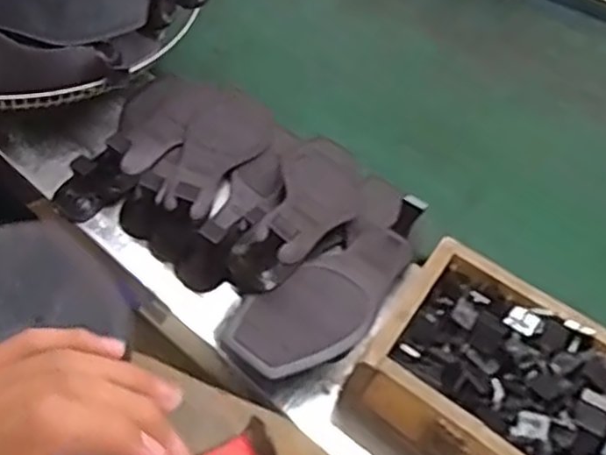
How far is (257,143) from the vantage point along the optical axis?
0.71 m

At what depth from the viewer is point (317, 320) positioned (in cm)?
55.6

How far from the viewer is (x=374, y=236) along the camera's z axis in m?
0.64

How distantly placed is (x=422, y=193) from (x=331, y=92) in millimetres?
152

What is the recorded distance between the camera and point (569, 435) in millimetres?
556

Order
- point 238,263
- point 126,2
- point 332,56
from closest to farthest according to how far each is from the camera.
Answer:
1. point 238,263
2. point 126,2
3. point 332,56

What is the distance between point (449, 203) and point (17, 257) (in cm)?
53.6

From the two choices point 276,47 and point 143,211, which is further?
point 276,47

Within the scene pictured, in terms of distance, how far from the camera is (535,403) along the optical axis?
560mm

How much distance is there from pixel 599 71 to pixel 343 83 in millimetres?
325

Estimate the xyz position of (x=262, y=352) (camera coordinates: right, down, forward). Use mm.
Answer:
(-33, 87, 530)

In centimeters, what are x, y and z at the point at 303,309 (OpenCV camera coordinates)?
(-0.4, 5.9, 55.8)

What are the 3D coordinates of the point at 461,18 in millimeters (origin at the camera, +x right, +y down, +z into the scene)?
(209, -286, 994)

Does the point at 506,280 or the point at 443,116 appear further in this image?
the point at 443,116

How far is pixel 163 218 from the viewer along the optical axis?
0.61 metres

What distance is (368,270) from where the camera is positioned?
59.3cm

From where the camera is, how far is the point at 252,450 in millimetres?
478

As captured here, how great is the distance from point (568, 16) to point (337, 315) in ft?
2.19

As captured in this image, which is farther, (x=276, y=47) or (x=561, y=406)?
(x=276, y=47)

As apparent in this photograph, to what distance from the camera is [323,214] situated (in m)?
0.64

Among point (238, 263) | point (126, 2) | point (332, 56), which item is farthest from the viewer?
point (332, 56)

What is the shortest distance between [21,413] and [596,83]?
0.86 m

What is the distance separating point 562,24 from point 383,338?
640 mm
